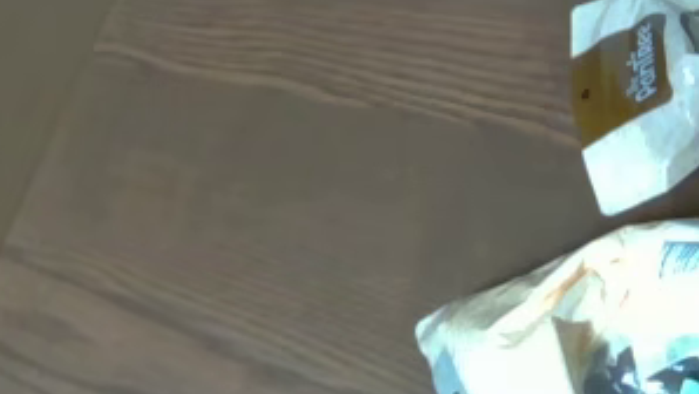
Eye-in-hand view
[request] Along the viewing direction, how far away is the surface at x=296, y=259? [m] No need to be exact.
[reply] 0.53 metres
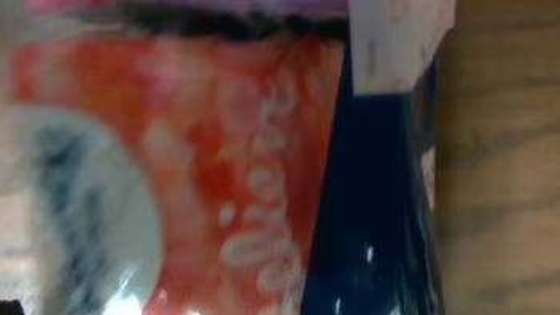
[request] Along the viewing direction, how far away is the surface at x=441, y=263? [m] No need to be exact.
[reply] 0.14 metres
